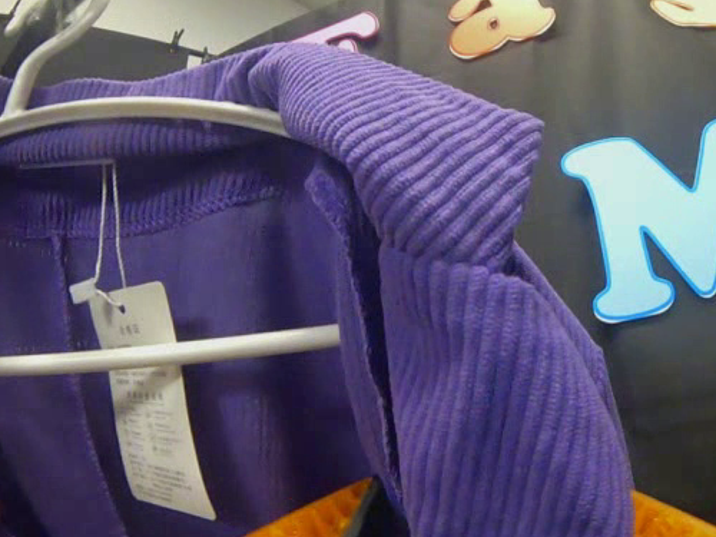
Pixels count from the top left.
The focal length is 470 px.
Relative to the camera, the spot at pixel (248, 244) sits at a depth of 6.2 in.
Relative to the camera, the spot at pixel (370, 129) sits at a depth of 3.7 in.
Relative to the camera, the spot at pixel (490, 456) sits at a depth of 3.0 in.
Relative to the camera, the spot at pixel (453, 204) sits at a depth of 3.5 in.
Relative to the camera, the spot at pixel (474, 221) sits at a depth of 3.5 in.
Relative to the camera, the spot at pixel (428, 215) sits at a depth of 3.5 in.
